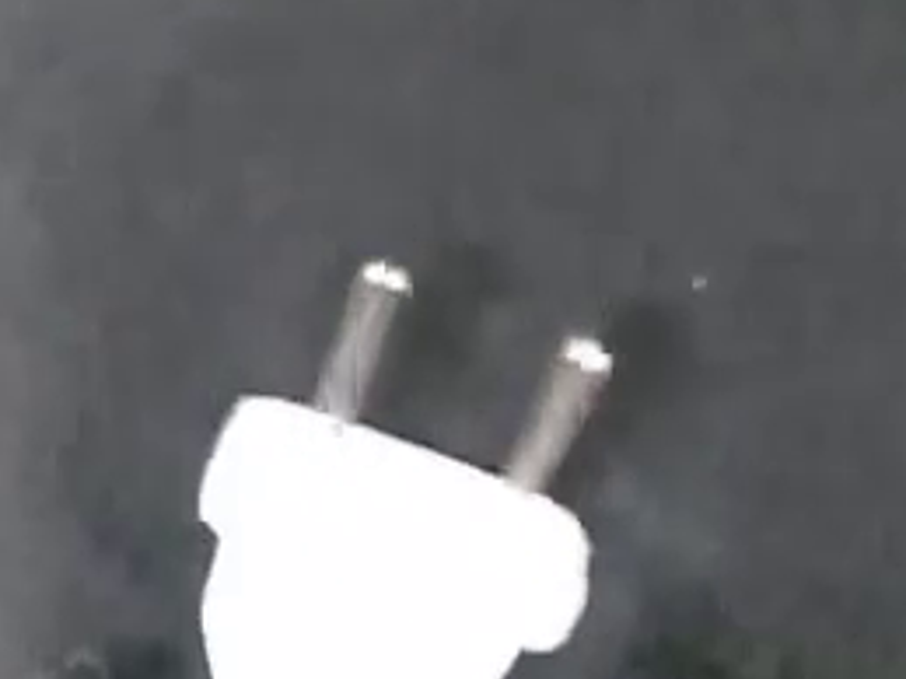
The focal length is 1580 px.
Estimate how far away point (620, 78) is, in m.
0.10
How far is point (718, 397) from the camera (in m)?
0.11
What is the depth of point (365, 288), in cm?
10.5
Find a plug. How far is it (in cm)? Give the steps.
Location: (379, 582)
Opposite edges: (206, 586), (575, 620)
Size in pixels = sqrt((575 - 206)**2 + (620 - 586)**2) = 371 px
Actual size ~ 2.6 cm
Distance = focal length * actual size / size in pixels = 1580 * 2.6 / 371 = 11.1 cm
